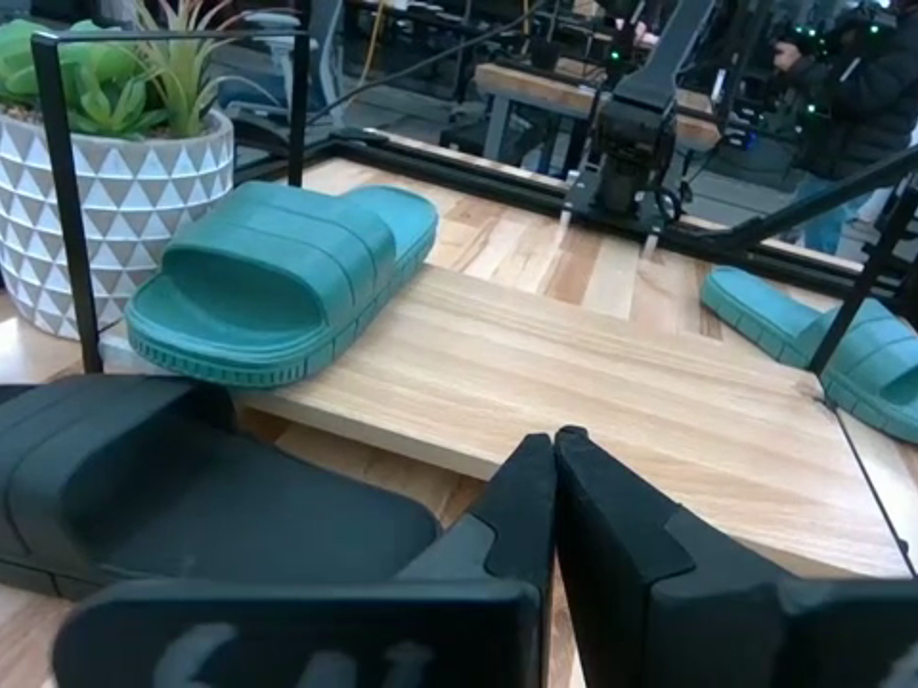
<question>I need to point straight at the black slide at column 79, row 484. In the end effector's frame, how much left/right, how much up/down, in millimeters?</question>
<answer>154 left and 61 down</answer>
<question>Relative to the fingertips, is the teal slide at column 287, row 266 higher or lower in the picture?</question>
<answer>higher</answer>
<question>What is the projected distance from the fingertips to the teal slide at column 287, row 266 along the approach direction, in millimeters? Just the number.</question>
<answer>196</answer>
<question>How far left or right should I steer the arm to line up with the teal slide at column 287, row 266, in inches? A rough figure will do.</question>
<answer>4 left</answer>
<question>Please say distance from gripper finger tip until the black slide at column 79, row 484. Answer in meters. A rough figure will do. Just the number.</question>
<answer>0.19</answer>
